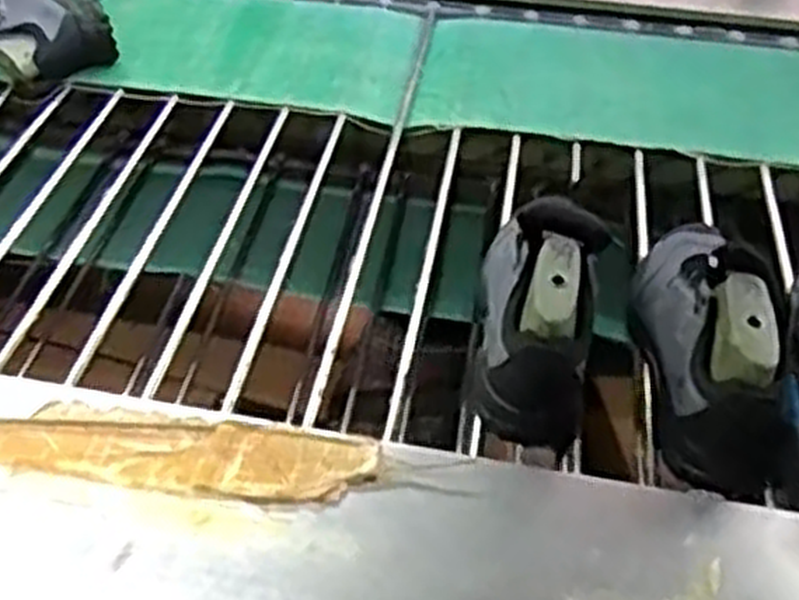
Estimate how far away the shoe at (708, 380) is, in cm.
88.4
